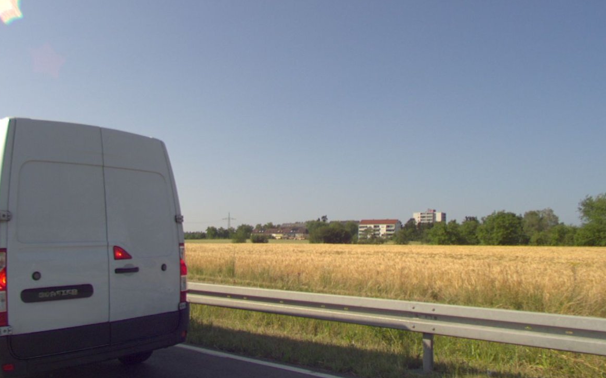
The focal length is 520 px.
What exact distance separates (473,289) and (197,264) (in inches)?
429

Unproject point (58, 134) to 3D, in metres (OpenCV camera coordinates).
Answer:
(-1.66, -0.36, 3.43)

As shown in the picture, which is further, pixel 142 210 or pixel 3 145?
pixel 3 145

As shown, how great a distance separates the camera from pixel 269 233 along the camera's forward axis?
4.36 m

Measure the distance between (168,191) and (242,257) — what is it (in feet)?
2.58

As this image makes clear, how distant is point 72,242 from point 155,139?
90cm

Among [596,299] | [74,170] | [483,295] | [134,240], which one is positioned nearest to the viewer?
[74,170]

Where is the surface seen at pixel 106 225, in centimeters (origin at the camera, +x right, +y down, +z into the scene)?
(-122, 22, 313)

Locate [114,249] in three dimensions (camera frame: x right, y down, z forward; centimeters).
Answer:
(-119, 37, 316)

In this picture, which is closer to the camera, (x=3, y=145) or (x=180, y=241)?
(x=180, y=241)

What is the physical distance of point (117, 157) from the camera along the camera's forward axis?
3.28m

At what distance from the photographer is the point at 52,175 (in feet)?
11.3

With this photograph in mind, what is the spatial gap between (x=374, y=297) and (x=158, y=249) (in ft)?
9.92

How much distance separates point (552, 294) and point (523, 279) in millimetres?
1266

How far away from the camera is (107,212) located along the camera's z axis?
315 centimetres

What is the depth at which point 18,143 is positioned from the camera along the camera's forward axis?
12.5ft

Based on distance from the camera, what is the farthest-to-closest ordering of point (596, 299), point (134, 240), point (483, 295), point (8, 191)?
point (483, 295)
point (596, 299)
point (8, 191)
point (134, 240)

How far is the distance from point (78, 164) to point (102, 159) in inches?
6.3

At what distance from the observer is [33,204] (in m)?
3.53

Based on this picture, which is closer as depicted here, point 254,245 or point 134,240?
point 134,240

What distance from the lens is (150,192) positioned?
134 inches

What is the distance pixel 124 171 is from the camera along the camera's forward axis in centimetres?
331

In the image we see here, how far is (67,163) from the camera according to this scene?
3.33 meters
